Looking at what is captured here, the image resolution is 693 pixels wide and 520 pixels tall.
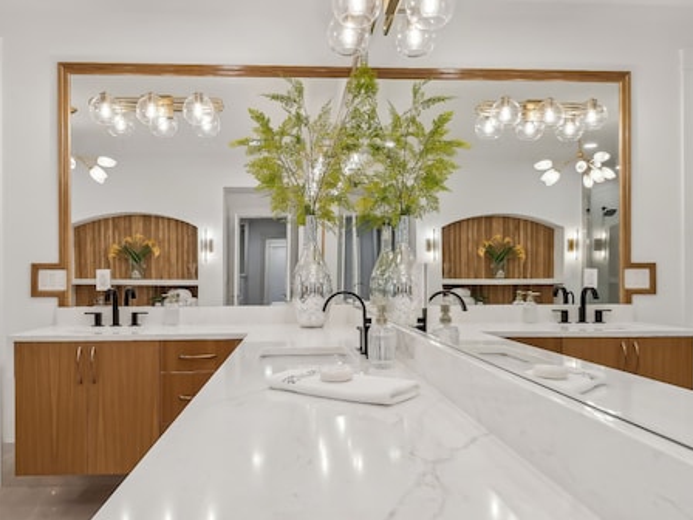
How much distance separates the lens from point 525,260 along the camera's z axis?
82 cm

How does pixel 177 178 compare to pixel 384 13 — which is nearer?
pixel 384 13

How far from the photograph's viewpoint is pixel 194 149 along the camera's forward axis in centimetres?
274

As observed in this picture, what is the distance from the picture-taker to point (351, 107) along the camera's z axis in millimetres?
2379

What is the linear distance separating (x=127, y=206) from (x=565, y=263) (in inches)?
93.5

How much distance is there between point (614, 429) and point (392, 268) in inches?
44.5

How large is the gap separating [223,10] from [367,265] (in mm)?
1813

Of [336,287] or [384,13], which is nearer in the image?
[384,13]

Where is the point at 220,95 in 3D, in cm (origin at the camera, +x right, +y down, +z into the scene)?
(-70, -91, 289)

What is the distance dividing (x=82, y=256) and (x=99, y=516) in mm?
2566

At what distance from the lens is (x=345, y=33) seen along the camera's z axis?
2004 mm

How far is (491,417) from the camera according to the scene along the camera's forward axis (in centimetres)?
92

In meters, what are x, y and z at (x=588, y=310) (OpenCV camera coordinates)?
(0.38, 0.08, 0.85)

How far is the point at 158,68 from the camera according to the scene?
2877 mm

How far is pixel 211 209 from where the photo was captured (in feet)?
8.59

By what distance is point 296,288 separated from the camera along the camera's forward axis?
2668mm

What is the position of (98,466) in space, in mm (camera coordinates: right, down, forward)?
(-1195, 992, 2452)

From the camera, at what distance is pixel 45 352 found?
8.13ft

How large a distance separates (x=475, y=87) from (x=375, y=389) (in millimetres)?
1067

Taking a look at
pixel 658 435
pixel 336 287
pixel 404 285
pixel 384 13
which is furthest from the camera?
pixel 336 287

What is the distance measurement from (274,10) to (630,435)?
292 cm

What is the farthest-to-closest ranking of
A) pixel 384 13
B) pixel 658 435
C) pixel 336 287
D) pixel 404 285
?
pixel 336 287
pixel 384 13
pixel 404 285
pixel 658 435

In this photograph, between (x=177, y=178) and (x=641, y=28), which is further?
(x=177, y=178)
